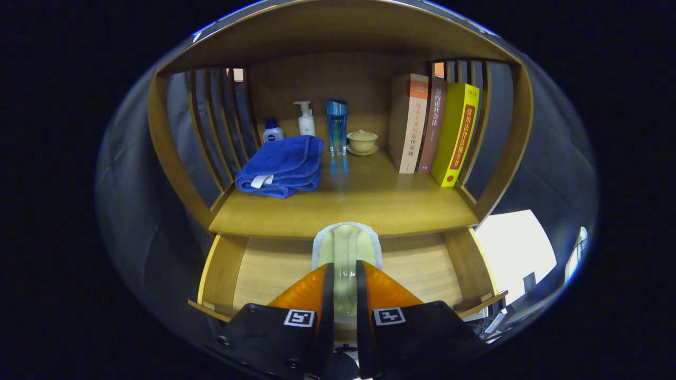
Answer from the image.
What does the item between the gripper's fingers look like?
A pale green object with a whitish edge
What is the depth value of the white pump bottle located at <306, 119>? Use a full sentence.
The distance between the lens and the white pump bottle located at <306, 119> is 42.7 centimetres.
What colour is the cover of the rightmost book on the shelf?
The rightmost book has a yellow cover.
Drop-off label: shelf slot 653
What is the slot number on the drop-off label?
Slot 653
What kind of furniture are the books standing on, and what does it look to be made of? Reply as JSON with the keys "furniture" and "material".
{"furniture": "shelf", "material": "wood"}
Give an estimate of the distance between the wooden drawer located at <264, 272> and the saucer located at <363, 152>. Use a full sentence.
The estimated distance from the saucer located at <363, 152> to the wooden drawer located at <264, 272> is 43.3 centimetres.
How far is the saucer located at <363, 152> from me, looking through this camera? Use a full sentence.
The distance from the camera to the saucer located at <363, 152> comes out to 46.7 centimetres.
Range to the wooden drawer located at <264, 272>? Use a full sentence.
The camera sees the wooden drawer located at <264, 272> at a depth of 32.6 centimetres.
